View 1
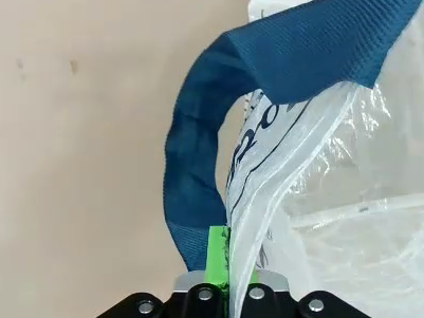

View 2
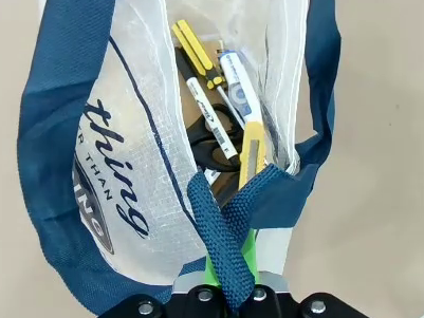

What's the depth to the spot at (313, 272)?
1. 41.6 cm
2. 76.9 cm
1
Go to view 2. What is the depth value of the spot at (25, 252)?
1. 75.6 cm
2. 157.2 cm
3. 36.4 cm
3
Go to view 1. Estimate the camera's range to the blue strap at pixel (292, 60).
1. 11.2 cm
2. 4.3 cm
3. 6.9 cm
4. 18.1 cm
1
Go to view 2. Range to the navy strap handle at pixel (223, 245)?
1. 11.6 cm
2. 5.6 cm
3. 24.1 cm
1
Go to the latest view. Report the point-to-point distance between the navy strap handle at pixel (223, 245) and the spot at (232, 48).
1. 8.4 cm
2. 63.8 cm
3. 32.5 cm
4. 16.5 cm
3
